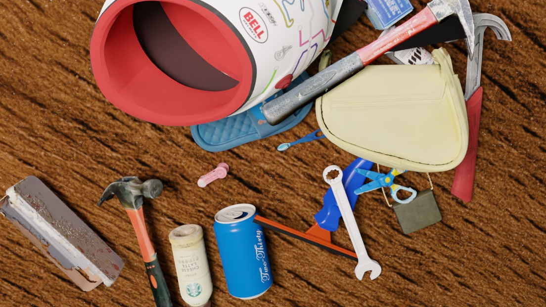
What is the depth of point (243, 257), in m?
0.730
